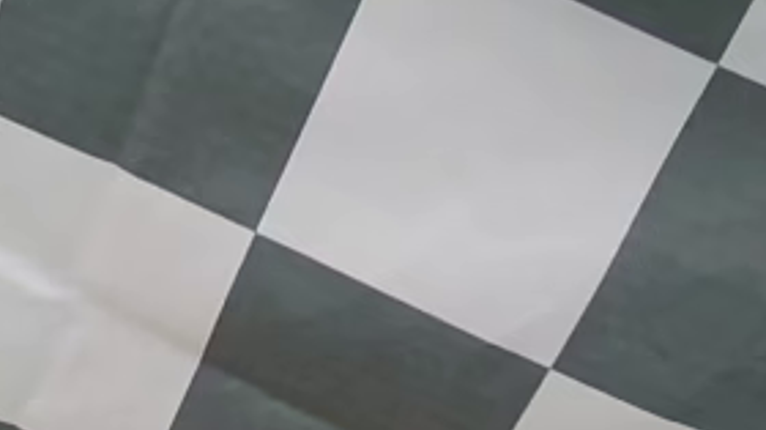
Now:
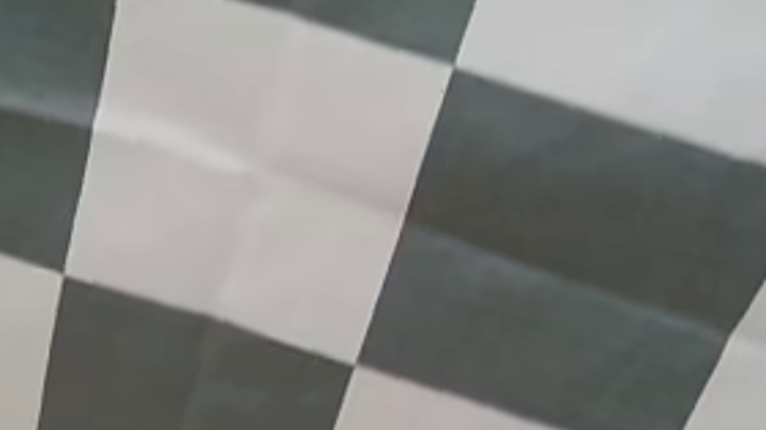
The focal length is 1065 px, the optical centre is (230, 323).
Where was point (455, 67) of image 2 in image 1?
[257, 233]
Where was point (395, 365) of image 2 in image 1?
out of view
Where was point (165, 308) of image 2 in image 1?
out of view
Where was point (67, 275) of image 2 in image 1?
out of view
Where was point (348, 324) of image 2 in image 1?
out of view
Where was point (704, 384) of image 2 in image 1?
out of view
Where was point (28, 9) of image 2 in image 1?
out of view
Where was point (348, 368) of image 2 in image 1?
out of view
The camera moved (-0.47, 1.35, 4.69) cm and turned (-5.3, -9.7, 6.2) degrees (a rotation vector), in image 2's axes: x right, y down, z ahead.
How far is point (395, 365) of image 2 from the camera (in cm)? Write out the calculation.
In image 1: out of view, so can't triangulate
Depth by eye ≈ 52.6 cm
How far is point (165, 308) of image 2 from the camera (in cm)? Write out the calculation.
In image 1: out of view, so can't triangulate
Depth by eye ≈ 54.2 cm
